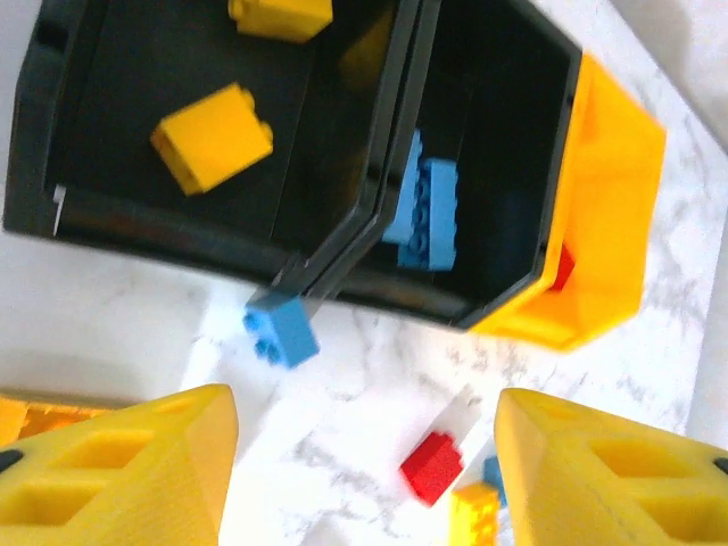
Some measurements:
| width (the red lego located at 433,465) | 40 mm |
| object length the yellow lego located at 216,137 | 46 mm |
